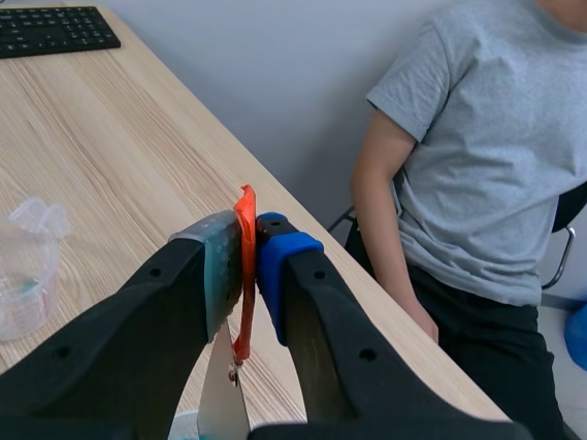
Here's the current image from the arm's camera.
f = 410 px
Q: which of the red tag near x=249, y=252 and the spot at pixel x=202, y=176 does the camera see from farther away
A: The spot at pixel x=202, y=176
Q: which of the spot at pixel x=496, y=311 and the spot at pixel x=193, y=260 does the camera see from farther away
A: The spot at pixel x=496, y=311
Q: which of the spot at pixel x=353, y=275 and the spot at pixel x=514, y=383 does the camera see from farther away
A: The spot at pixel x=514, y=383
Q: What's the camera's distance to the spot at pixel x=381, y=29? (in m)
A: 0.823 m
